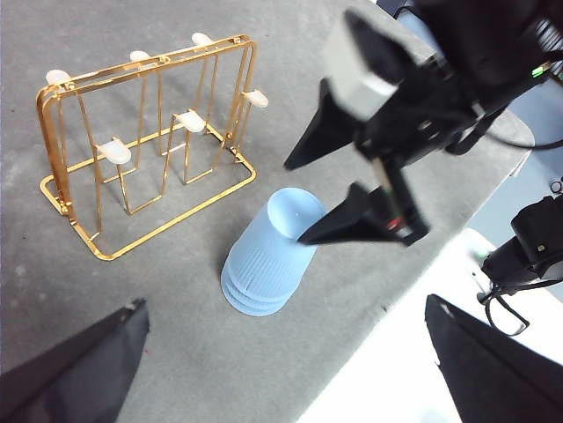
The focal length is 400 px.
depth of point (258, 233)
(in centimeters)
Close to 36.5 cm.
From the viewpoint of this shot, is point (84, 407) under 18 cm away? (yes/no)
yes
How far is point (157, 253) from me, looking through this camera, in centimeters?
It's 45.5 cm away.
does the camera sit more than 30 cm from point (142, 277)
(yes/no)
yes
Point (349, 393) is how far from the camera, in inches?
Roughly 17.0 in from the viewpoint.
